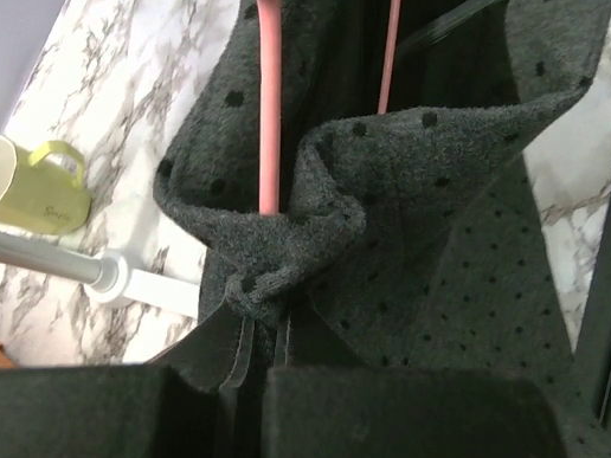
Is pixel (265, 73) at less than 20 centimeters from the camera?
yes
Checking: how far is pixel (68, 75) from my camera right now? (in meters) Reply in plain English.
Pixel (68, 75) appears at a camera distance of 0.610 meters.
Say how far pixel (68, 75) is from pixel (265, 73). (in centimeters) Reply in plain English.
The distance from pixel (68, 75) to pixel (265, 73) is 61.6 centimeters.
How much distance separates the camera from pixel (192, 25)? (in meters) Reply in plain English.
The camera sees pixel (192, 25) at a depth of 0.558 meters.
